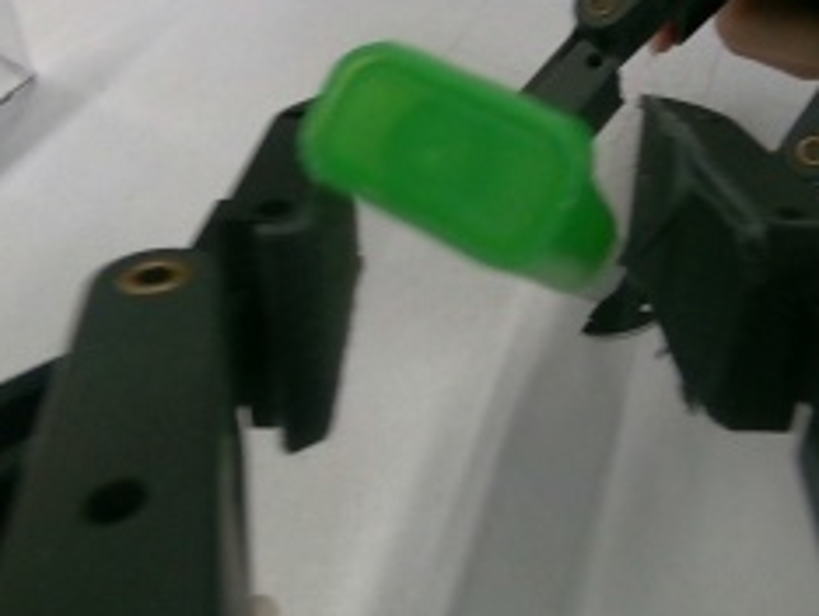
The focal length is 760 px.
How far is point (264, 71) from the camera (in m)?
0.256
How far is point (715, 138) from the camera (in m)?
0.101
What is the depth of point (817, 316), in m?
0.082
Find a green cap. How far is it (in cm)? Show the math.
Location: (456, 162)
Edges: (437, 238), (509, 91)
Span in the image = sqrt((509 - 437)**2 + (238 - 91)**2) = 164 px
True span ~ 1.7 cm
Distance = focal length * true span / span in the image = 760 * 1.7 / 164 = 7.9 cm
